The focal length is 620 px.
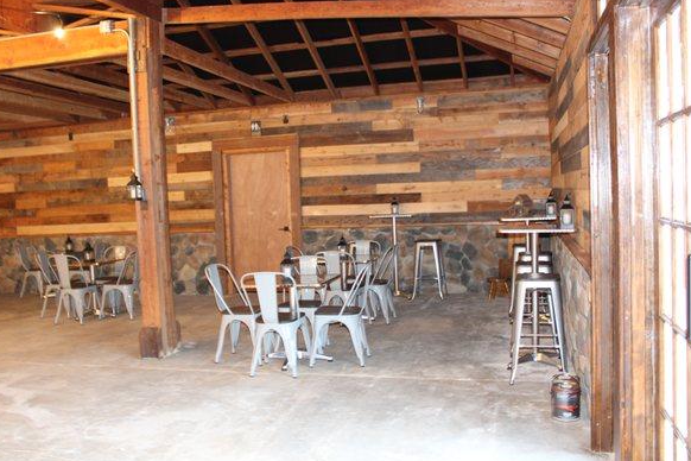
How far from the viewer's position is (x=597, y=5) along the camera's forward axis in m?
3.40

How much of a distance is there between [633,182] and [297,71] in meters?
6.17

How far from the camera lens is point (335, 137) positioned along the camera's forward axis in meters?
8.79

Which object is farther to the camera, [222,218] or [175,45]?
[222,218]

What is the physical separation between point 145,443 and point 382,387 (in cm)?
167

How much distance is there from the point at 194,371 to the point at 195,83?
369 centimetres

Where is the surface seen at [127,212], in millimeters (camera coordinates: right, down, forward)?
(-3436, -290, 9800)

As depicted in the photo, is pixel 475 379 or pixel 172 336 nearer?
pixel 475 379

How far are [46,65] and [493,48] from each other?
15.7 feet

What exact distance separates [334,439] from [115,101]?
7.13 meters

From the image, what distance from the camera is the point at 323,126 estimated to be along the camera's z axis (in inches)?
347

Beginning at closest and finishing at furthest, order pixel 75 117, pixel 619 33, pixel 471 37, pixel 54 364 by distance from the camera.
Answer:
1. pixel 619 33
2. pixel 54 364
3. pixel 471 37
4. pixel 75 117

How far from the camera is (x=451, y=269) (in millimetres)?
8431

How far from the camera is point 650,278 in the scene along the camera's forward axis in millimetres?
2484

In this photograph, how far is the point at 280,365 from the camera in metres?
5.20

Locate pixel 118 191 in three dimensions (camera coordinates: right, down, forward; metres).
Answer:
(-3.58, -0.61, 9.79)

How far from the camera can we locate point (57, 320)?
7397 mm

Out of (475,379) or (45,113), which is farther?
(45,113)

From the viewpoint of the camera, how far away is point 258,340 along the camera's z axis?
485cm

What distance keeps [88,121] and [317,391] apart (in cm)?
725

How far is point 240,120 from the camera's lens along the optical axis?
918cm

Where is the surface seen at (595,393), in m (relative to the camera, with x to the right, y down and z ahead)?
(1.24, 0.81, 3.10)

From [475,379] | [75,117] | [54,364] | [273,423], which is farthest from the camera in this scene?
[75,117]
